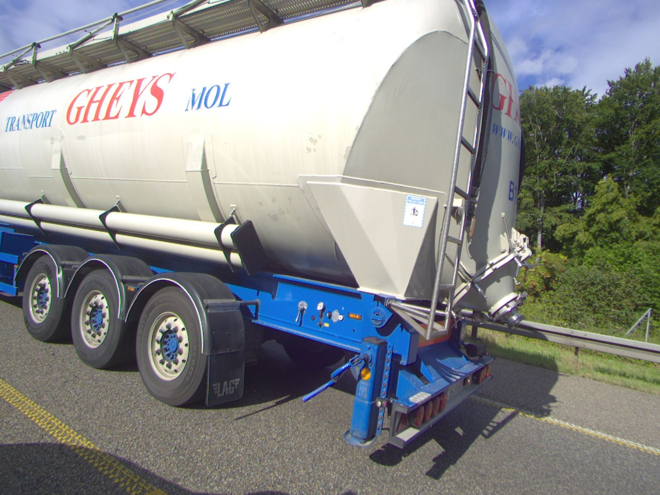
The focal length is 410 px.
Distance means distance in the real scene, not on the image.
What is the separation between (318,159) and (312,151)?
0.08 m

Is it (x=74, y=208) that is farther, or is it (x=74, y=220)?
(x=74, y=208)

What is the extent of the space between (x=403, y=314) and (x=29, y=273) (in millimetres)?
5155

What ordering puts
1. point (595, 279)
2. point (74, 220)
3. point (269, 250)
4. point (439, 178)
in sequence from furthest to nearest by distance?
point (595, 279) > point (74, 220) > point (269, 250) > point (439, 178)

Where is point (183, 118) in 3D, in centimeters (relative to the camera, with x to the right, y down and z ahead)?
(-131, -111, 376)

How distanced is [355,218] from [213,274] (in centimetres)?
206

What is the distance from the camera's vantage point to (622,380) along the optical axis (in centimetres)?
714

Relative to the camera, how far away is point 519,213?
9.81 ft

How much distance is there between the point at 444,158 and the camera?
272 centimetres

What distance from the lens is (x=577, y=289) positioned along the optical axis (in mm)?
15053

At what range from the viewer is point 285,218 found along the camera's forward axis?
337cm

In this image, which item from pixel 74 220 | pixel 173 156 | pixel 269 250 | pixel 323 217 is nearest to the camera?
pixel 323 217

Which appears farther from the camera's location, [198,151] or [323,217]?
[198,151]

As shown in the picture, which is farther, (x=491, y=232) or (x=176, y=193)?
(x=176, y=193)

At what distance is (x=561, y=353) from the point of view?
9.31 metres

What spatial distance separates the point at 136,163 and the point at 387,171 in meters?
2.83

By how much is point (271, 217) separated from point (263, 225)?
178mm

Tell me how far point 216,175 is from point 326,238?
3.64 ft

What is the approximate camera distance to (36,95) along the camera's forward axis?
19.1 ft

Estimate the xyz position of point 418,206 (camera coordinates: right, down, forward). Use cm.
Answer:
(61, -27, 279)

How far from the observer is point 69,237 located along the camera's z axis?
6007mm

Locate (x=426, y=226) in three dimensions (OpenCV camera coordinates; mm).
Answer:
(673, -139, 2806)

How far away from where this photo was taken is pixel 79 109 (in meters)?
4.87
